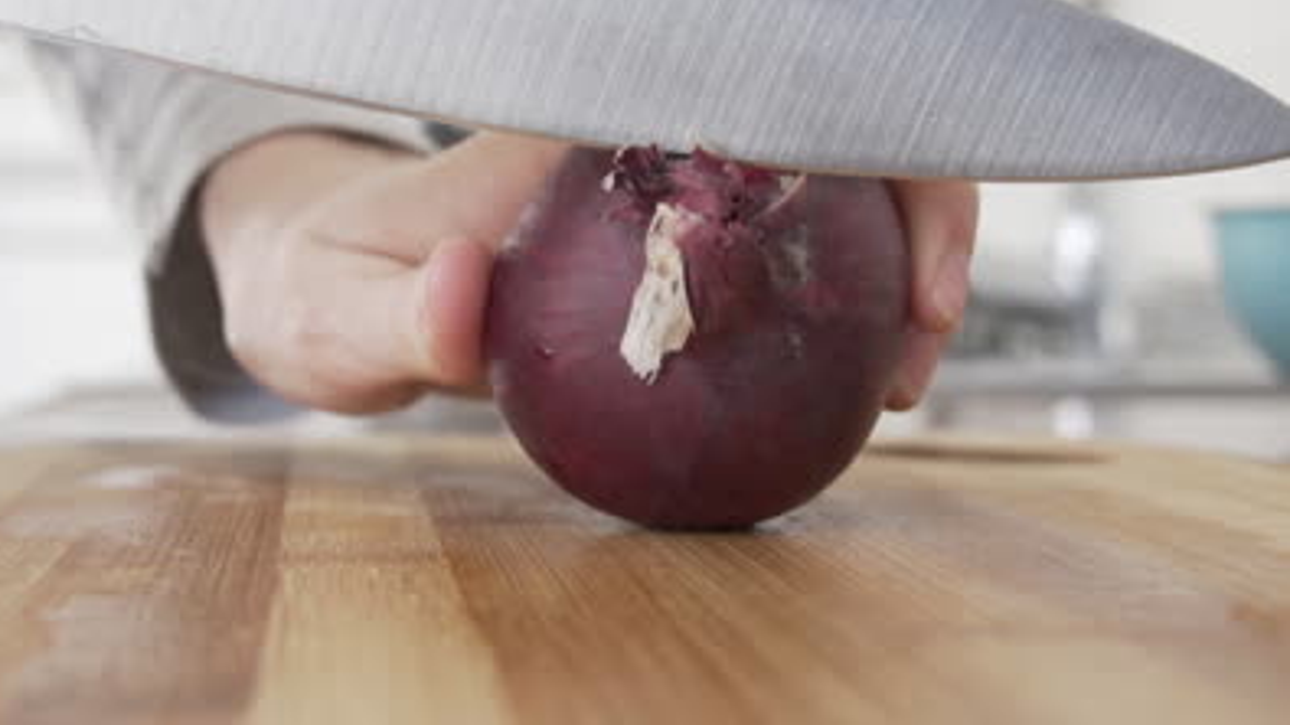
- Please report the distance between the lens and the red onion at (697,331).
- The camera's distance to the red onion at (697,331) comes out to 54.6 cm.
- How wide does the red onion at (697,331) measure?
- A gripper closing on the red onion at (697,331) needs an opening of about 8.0 cm.
